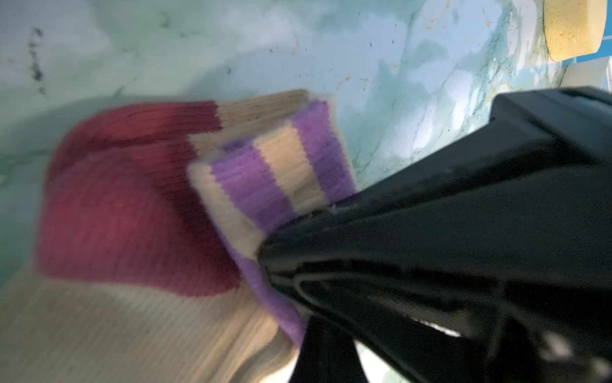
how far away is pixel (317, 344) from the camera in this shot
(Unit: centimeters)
That's 7.1 centimeters.
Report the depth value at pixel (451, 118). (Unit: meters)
Looks like 0.156 meters.
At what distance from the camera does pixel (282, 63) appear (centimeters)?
Close to 9.2 centimeters.
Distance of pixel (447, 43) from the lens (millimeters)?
144 millimeters or so.
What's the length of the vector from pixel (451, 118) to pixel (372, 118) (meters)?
0.079 meters
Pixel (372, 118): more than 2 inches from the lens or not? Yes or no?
yes
